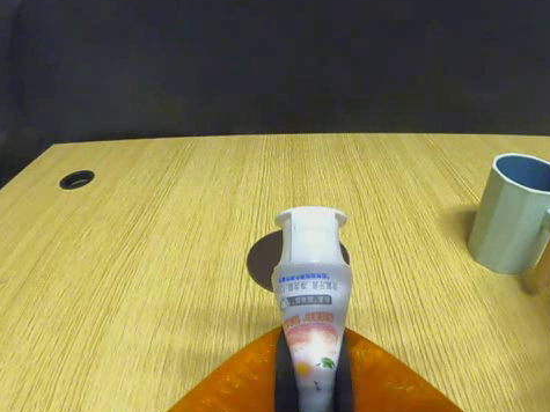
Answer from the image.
What's the spatial distance between point (34, 87) and point (492, 267) in cm?
77.2 centimeters
What's the spatial distance between point (222, 191) and point (217, 315) in cm?
22.0 centimeters
What's the spatial distance between point (466, 105) and point (218, 266) in cm?
50.9 centimeters
Is point (217, 315) more remote from the camera than point (335, 156)? Return a boolean.
false
the depth at point (218, 266) in cm?
36.4 centimeters
Who is nearer to the camera, point (222, 191) or point (466, 105)?
point (222, 191)
What's the camera depth reading for point (34, 87) in cm?
54.6 centimeters
How far back from the lens is point (492, 267) in cm?
32.7 centimeters
